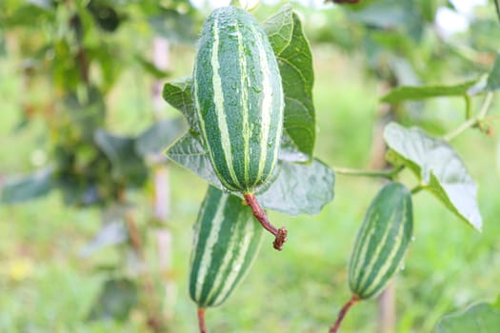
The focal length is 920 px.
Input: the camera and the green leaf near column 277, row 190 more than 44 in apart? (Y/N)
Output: N.
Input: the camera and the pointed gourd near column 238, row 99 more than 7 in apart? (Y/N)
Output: Y.
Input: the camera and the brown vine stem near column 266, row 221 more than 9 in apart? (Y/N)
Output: Y.
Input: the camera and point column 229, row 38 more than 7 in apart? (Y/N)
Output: Y.
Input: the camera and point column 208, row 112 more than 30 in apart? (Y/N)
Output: N.
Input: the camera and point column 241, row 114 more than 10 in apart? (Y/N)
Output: Y.
